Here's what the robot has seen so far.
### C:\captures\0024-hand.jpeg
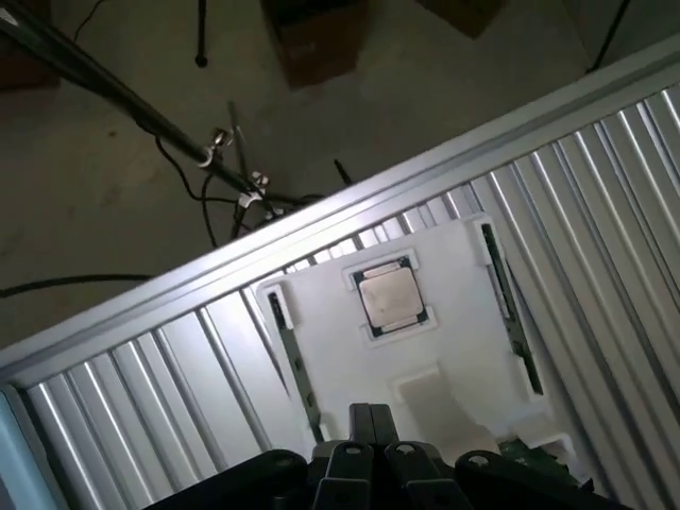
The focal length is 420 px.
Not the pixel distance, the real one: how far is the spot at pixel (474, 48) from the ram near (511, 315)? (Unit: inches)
45.5

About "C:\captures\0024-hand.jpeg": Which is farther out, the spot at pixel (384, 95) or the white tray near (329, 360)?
spot at pixel (384, 95)

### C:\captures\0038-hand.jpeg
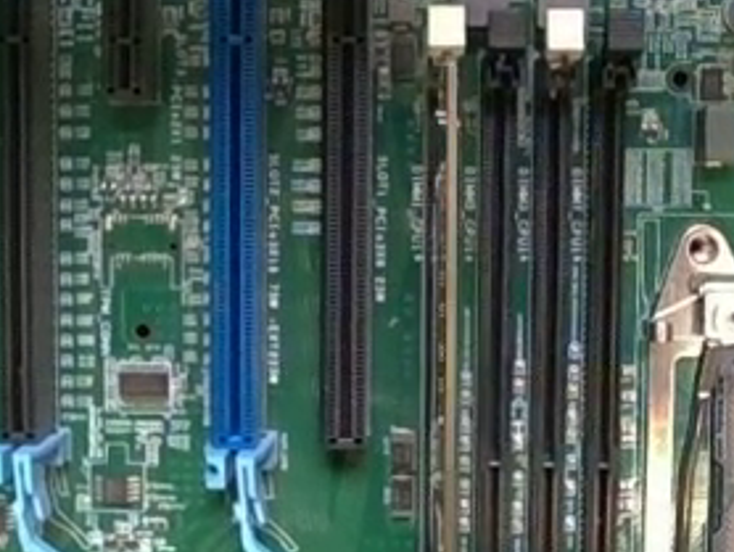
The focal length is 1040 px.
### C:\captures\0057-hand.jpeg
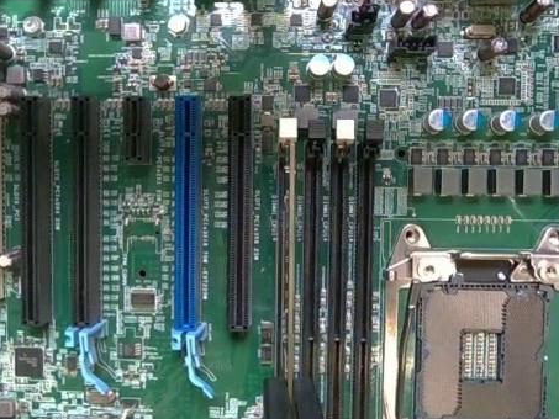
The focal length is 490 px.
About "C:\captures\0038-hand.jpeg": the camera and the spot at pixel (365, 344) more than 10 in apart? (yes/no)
No.

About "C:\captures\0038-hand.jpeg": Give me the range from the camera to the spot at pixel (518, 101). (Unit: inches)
7.7

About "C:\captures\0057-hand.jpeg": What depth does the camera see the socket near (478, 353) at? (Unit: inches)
7.7

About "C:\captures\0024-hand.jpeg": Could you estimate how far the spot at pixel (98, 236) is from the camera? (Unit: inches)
47.2

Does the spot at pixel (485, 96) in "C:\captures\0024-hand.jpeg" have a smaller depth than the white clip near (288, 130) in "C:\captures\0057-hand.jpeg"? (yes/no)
No.

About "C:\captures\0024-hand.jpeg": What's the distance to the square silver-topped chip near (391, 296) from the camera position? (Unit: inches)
12.6

